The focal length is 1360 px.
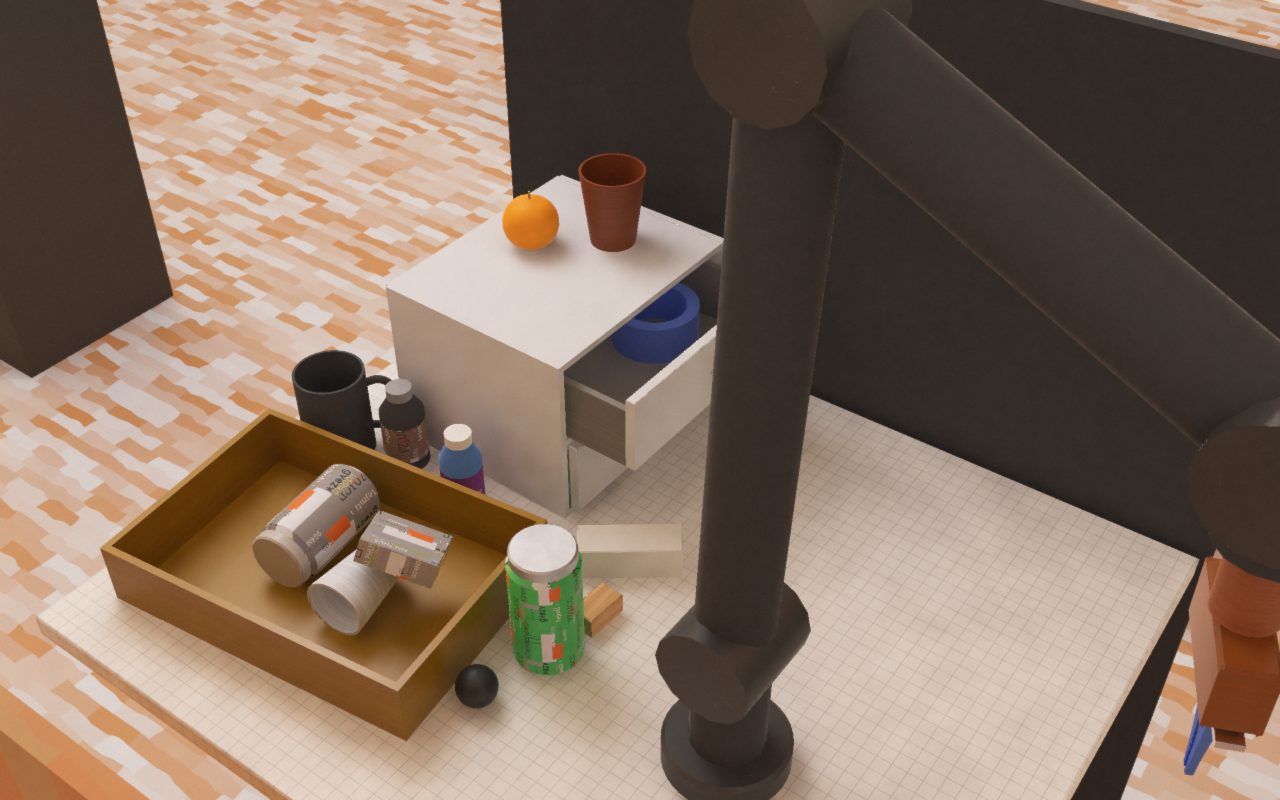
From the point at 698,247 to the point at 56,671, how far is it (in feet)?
5.434

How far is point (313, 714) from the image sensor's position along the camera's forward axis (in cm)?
133.4

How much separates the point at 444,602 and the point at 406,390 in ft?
0.842

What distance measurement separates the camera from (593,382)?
155.6cm

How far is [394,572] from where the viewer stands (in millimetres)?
1370

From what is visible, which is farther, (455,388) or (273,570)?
(455,388)

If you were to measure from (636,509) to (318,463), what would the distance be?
373mm

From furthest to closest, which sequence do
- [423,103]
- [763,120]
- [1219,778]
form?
[423,103], [1219,778], [763,120]

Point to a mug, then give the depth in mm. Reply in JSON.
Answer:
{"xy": [341, 405], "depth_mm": 1556}

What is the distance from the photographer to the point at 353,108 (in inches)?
169.61

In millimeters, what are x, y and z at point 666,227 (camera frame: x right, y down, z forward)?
(32, -206, 1626)

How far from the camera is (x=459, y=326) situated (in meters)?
1.480

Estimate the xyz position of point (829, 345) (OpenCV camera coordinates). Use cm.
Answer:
(23.2, -6.7, 167.1)

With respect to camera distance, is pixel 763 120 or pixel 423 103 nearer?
pixel 763 120

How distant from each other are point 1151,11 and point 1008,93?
13.089ft

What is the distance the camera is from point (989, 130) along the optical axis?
0.769 m

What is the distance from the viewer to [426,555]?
1.374 meters

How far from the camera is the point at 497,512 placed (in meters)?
1.462
